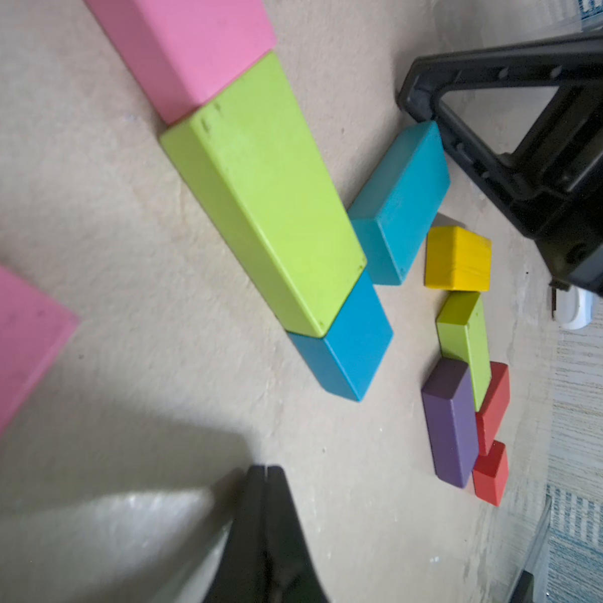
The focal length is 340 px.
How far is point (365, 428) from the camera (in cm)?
13.5
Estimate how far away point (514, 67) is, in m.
0.116
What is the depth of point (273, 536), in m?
0.068
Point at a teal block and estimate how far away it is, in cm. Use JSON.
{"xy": [394, 208], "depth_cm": 11.3}
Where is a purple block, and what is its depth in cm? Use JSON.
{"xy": [447, 390], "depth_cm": 16.4}
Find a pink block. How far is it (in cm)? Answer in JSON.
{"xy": [186, 44], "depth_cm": 5.9}
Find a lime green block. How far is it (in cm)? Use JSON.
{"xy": [243, 154], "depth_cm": 6.9}
